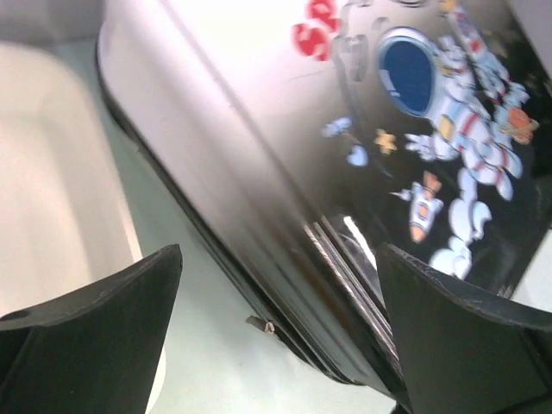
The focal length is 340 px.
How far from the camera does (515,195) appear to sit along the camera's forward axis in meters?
0.321

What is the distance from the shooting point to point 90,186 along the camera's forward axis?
34.3cm

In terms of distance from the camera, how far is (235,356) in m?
0.406

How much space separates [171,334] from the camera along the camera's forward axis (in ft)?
1.242

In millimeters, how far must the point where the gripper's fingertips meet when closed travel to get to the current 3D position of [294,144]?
97

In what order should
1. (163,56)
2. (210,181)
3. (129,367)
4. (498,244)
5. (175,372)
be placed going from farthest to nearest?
(175,372) → (498,244) → (210,181) → (163,56) → (129,367)

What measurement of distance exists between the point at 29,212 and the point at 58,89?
5.09 inches

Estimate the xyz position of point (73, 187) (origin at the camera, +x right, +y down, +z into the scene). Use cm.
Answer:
(-21.0, -2.1, 35.7)

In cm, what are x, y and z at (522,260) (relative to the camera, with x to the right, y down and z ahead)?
(22.9, 4.9, 31.1)

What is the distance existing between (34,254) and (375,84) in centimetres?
35.0

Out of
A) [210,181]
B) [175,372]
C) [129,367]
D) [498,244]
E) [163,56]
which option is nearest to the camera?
[129,367]

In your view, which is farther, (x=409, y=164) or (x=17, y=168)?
(x=17, y=168)

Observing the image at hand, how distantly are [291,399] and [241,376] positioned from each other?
0.076 metres

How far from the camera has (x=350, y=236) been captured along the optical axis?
0.234m

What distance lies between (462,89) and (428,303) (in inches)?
11.20

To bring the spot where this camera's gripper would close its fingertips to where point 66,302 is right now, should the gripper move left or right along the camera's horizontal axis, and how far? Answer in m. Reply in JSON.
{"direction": "left", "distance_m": 0.053}

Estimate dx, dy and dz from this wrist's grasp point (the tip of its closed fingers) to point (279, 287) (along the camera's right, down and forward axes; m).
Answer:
(0.006, 0.046, 0.122)

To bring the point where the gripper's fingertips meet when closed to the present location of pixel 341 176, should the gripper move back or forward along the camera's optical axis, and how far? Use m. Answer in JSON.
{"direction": "forward", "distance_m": 0.088}

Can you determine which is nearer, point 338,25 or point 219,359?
point 338,25

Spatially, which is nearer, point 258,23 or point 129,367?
point 129,367

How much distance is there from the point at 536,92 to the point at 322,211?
1.023 feet

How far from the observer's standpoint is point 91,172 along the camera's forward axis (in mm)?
335

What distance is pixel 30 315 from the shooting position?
80 mm

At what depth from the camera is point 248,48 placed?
22.0 cm

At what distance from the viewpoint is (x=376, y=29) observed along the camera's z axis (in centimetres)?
27.4

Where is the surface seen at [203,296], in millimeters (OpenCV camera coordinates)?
(-84, 103, 400)

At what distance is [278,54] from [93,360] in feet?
0.680
